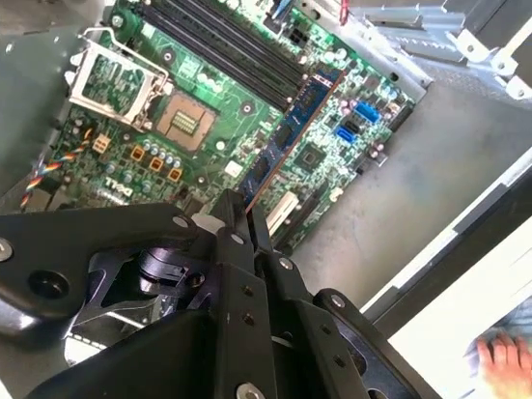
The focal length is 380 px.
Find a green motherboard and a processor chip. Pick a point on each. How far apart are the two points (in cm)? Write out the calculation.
Green motherboard: at (205, 124), depth: about 32.3 cm
Processor chip: at (185, 122), depth: about 32.3 cm
Offset in the image plane: about 1.6 cm
Depth offset = 32.3 - 32.3 = 0.0 cm
Straight-line distance = sqrt(offset in the image plane^2 + depth offset^2) = sqrt(1.6^2 + 0.0^2) = 1.6 cm
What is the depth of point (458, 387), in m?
0.826
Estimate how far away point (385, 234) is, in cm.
28.8
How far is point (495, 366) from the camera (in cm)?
76.1
